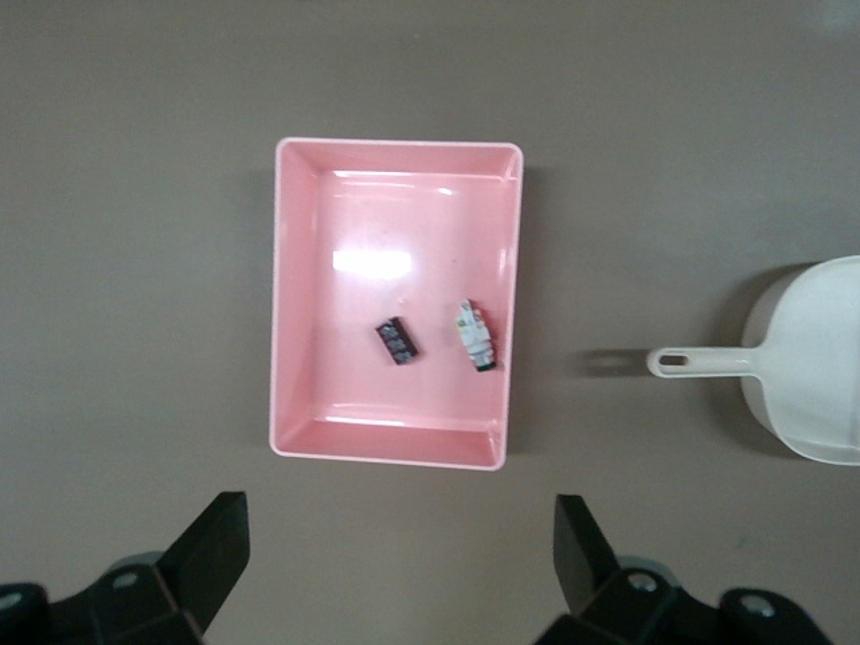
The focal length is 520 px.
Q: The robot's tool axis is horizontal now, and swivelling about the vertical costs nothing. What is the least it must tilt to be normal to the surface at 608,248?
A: About 90°.
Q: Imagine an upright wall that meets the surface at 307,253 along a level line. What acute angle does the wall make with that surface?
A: About 7°.
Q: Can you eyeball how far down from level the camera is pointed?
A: About 85°.
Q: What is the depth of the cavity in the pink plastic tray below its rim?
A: About 9.5 centimeters.
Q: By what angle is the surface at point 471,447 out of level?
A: About 83°.
